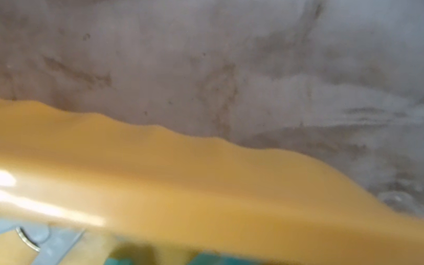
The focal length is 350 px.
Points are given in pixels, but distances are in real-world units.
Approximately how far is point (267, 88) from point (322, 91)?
0.02 m

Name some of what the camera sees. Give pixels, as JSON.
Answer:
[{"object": "storage box", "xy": [157, 187]}]

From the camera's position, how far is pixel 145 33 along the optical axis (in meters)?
0.10

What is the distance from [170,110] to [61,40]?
0.03 meters

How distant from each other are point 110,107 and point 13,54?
0.095 feet

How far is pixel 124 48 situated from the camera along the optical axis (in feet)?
0.32

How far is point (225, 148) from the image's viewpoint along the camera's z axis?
0.332 ft

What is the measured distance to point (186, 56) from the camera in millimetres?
97

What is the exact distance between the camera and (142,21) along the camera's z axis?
0.09 meters

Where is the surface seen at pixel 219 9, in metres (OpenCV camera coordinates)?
(0.002, -0.031, 0.094)

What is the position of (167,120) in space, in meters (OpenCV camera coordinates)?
(-0.013, -0.004, 0.101)

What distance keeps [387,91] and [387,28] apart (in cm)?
1.6

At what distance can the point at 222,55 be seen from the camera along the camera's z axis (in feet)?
0.32

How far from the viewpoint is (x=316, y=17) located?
0.10 meters

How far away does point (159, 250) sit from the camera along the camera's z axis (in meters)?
0.11
